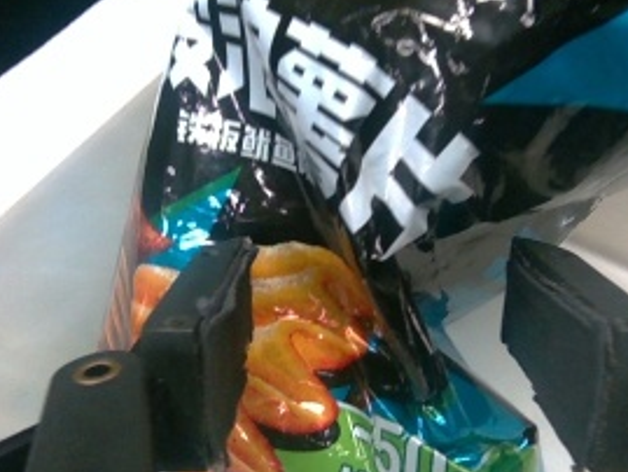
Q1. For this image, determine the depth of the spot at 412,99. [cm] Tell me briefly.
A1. Approximately 7.2cm.

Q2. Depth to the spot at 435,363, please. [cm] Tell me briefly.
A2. Approximately 8.8cm.

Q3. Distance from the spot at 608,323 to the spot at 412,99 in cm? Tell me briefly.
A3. My estimate is 4.1cm.

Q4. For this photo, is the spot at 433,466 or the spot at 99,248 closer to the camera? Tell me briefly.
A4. The spot at 433,466.

